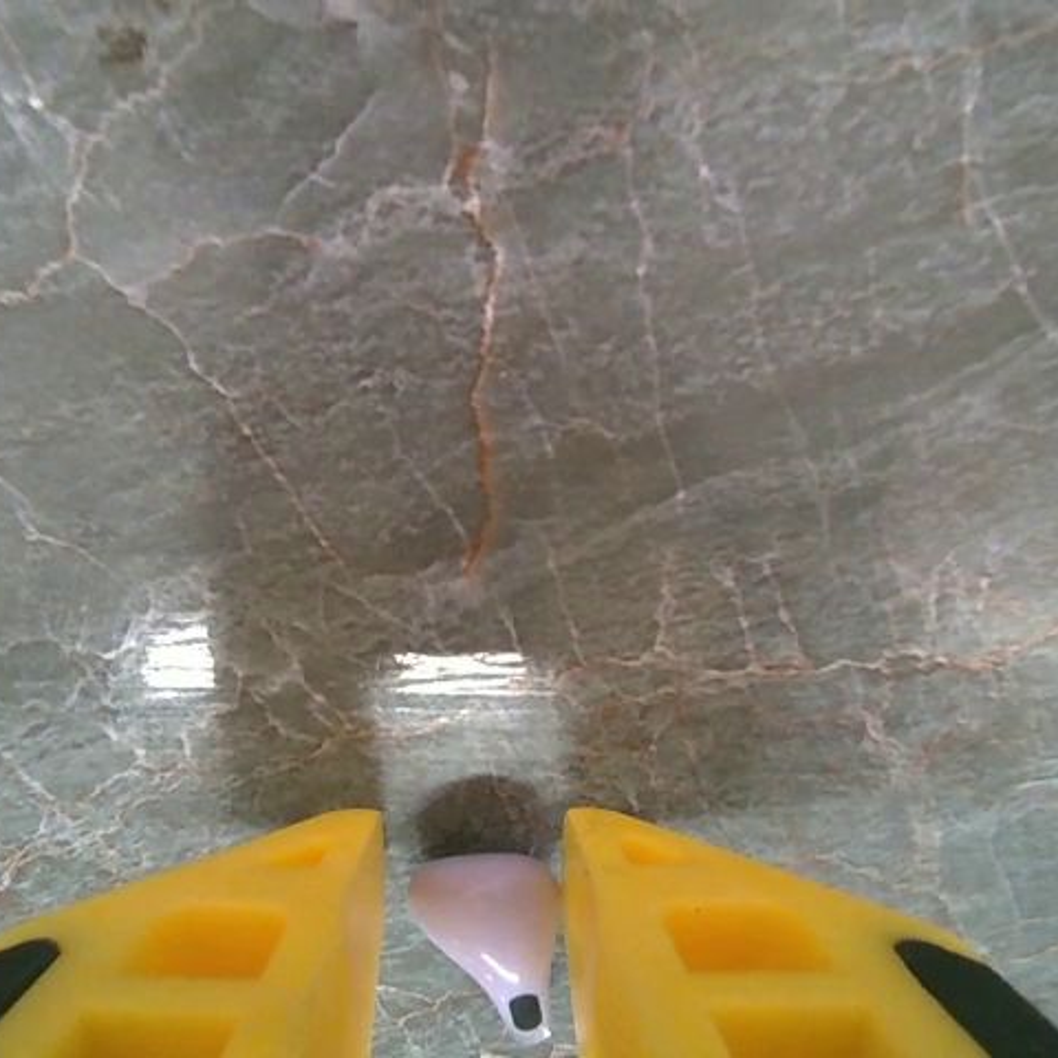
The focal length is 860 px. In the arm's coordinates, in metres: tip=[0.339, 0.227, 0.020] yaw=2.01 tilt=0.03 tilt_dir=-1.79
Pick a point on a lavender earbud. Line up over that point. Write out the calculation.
Lavender earbud: pixel (490, 913)
Spot straight below the gripper: (475, 845)
Gap right in the picture ~ 0.001 m
Gap up in the picture ~ -0.003 m
Picture right, in the arm's axes = (cos(yaw), sin(yaw)) = (cos(2.01), sin(2.01)) = (-0.425, 0.905)
Picture up, in the arm's axes = (-sin(yaw), cos(yaw)) = (-0.905, -0.425)
Move = gap right * picture right + gap up * picture up = 0.001 * (-0.425, 0.905) + (-0.003) * (-0.905, -0.425) = (0.002, 0.002) m
New position = tip + move = (0.339, 0.227) + (0.002, 0.002) = (0.341, 0.229) m
Distance to move = sqrt(0.002**2 + 0.002**2) = 0.003 m
Lined up before moving (within 0.02 m)? 0.003 < 0.02, so yes
